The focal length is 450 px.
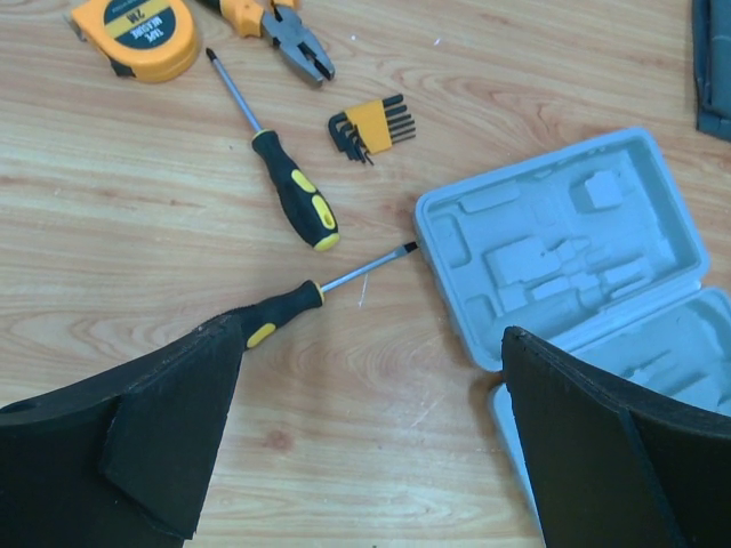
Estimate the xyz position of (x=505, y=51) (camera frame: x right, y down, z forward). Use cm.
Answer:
(10.4, -17.8, 34.7)

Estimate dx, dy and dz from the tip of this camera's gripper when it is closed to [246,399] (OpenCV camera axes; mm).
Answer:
(-74, 53, 113)

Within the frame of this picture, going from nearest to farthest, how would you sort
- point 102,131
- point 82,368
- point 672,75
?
1. point 82,368
2. point 102,131
3. point 672,75

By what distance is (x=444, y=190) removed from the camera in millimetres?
292

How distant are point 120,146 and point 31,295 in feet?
0.33

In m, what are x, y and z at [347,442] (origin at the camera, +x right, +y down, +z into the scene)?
(-0.015, 0.099, 0.270)

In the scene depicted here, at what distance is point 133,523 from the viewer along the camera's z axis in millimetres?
85

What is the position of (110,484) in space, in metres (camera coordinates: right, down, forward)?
(-0.046, 0.036, 0.077)

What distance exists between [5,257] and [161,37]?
159 millimetres

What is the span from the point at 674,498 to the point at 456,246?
0.784 ft

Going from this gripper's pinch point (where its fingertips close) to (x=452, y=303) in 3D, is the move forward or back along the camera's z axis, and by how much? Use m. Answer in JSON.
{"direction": "forward", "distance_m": 0.132}

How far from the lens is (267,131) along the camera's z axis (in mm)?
278

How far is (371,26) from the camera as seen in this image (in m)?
0.33

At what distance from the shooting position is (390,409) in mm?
278

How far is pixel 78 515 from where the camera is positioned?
0.232 feet

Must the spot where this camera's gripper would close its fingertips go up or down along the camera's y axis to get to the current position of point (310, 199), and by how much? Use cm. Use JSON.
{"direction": "up", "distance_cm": 6.6}

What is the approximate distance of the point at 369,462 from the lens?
27.0 centimetres

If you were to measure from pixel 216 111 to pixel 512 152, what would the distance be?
0.21 m

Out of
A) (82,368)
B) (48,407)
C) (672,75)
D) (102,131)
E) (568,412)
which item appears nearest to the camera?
(48,407)

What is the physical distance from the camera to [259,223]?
0.930 feet

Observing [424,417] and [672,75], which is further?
[672,75]

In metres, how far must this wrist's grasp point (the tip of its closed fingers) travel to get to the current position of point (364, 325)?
0.14

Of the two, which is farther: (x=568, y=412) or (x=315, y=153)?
(x=315, y=153)

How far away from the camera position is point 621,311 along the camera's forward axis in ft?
1.00

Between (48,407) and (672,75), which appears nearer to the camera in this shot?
(48,407)

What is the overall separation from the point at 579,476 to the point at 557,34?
0.38m

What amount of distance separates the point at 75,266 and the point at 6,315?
4.3cm
